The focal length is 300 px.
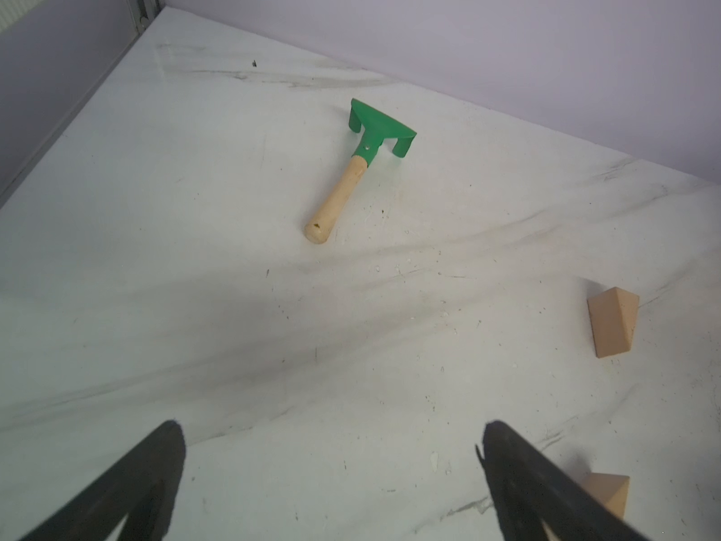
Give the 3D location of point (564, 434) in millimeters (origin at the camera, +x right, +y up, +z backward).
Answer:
(160, -122, -255)

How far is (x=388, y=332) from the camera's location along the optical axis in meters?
0.25

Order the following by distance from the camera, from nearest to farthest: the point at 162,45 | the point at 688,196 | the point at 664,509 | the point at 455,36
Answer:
the point at 664,509 < the point at 162,45 < the point at 455,36 < the point at 688,196

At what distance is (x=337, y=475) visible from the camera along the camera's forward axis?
197 mm

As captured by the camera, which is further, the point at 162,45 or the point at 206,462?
the point at 162,45

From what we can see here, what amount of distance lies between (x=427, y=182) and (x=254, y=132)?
0.19 metres

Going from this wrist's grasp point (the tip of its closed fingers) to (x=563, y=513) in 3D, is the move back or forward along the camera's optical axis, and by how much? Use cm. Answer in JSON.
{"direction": "back", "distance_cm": 2.8}

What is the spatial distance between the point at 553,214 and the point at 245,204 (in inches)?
13.71

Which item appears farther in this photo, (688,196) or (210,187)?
(688,196)

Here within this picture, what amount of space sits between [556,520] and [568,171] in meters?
0.46

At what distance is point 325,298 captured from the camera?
24.8 centimetres

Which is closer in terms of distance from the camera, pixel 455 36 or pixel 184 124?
pixel 184 124

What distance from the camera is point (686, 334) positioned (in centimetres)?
34.6

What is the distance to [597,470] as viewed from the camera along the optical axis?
251 mm

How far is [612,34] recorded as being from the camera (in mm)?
390

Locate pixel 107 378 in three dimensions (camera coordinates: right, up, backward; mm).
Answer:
(-162, -65, -182)

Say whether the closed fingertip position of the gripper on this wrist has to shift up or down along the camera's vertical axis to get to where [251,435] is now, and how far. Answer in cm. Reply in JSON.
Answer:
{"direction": "down", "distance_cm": 5.0}

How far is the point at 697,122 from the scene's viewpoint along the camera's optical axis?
469 mm

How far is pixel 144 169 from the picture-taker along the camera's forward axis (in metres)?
0.25

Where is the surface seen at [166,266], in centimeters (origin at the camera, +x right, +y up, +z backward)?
(-15.0, 0.3, -22.3)

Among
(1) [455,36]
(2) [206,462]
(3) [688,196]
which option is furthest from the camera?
(3) [688,196]

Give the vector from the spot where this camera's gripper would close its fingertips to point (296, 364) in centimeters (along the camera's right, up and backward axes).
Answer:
(-4.0, -1.5, -12.4)

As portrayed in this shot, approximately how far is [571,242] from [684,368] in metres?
0.15

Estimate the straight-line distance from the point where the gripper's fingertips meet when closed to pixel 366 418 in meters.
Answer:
0.13

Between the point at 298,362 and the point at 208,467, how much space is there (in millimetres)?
79

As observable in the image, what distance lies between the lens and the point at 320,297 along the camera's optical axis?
0.25 metres

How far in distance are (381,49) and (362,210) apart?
25.2 cm
